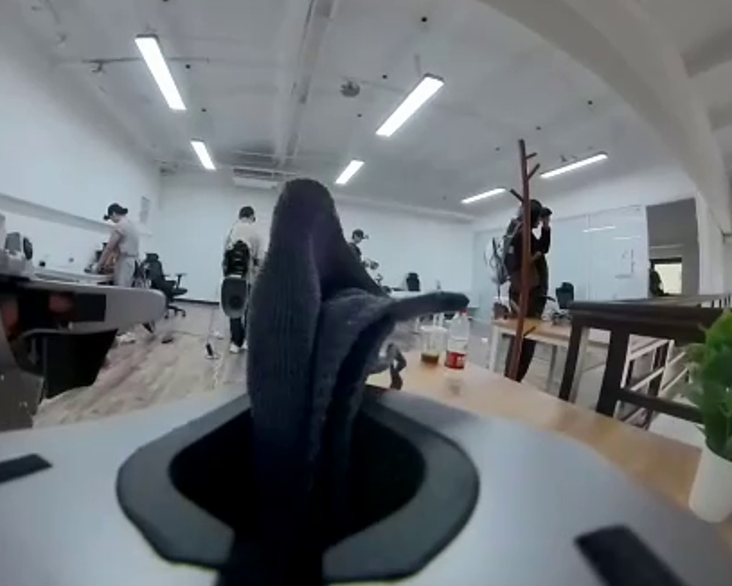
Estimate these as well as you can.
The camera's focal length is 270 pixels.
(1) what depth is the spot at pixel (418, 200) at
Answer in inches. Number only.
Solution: 237.3
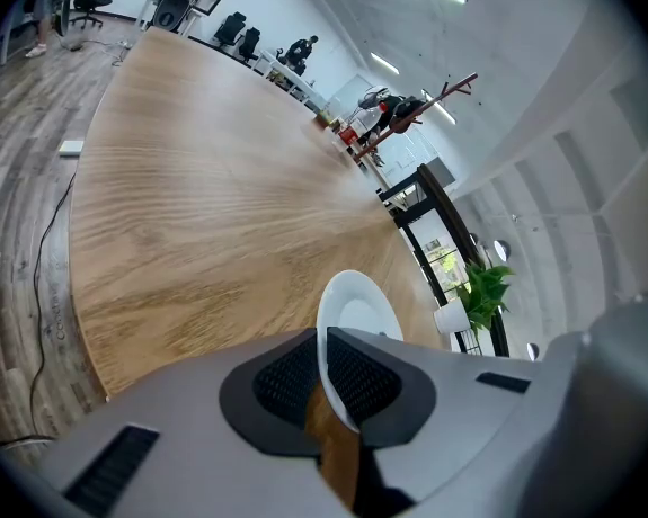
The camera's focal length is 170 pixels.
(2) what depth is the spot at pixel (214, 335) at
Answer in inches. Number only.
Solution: 2.8
